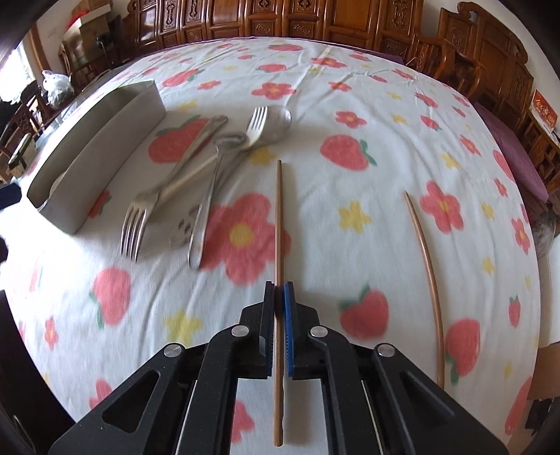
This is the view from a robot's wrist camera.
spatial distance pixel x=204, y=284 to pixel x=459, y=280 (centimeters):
19.5
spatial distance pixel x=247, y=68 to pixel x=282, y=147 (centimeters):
23.4
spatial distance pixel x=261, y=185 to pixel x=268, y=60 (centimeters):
32.1
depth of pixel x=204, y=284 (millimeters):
132
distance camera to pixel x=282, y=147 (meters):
0.185
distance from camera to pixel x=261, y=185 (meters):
0.165
